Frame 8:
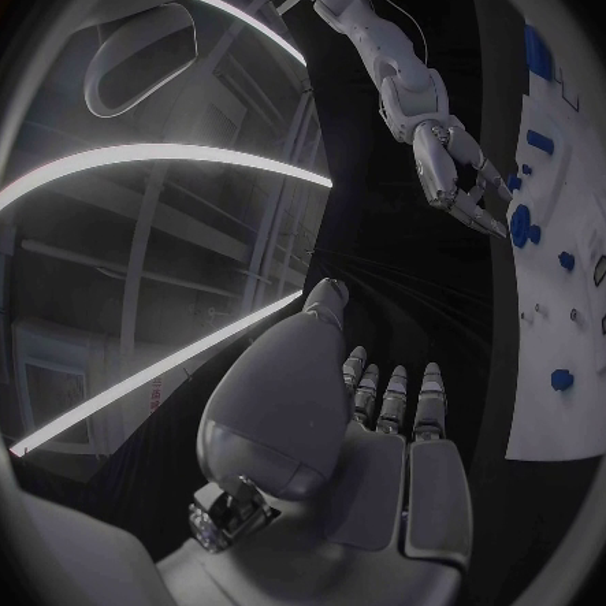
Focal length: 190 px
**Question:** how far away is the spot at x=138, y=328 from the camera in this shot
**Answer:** 1.70 metres

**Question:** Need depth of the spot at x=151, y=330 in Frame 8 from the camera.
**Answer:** 1.84 metres

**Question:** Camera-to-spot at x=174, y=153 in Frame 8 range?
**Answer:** 0.93 metres

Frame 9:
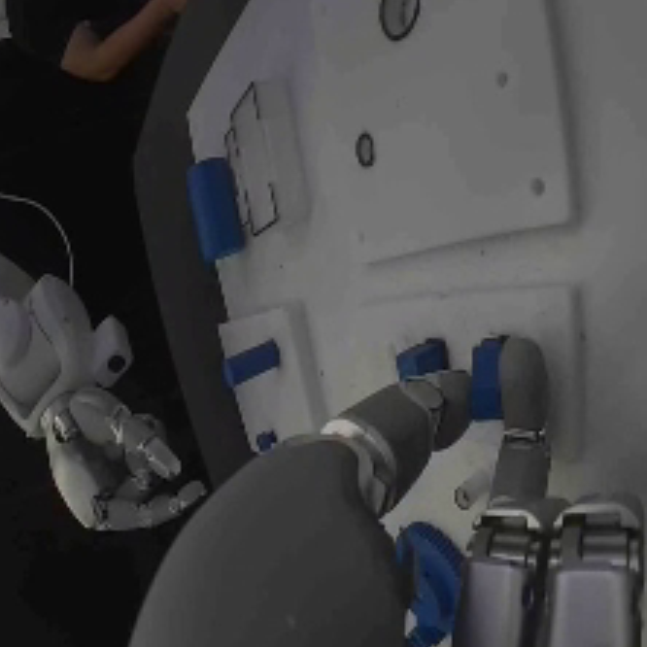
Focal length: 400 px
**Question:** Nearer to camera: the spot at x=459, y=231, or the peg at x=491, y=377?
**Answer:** the peg at x=491, y=377

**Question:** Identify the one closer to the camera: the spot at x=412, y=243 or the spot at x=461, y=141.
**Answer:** the spot at x=461, y=141

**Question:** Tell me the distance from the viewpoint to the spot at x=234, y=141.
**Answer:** 0.26 metres

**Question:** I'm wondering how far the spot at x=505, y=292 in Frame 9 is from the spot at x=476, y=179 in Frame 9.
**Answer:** 0.03 metres

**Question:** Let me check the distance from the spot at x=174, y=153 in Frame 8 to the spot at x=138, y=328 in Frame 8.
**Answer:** 1.67 metres

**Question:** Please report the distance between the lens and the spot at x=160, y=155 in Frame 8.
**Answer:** 0.86 metres

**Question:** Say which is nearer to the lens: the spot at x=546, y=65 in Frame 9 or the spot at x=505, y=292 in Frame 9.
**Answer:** the spot at x=546, y=65 in Frame 9

